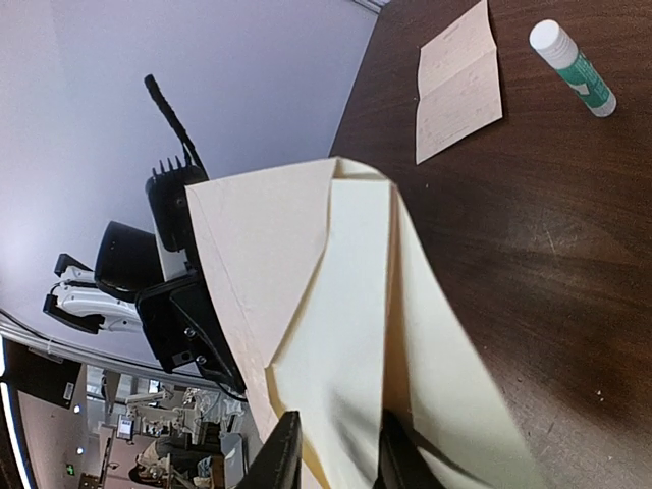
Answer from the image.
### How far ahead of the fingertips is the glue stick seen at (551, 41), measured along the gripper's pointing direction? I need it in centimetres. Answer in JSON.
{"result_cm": 12.2}

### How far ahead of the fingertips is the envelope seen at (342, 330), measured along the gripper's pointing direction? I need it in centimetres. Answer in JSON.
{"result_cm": 0.8}

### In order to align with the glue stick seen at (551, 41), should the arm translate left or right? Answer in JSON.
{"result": "right"}

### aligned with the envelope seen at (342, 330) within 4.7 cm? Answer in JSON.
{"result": true}

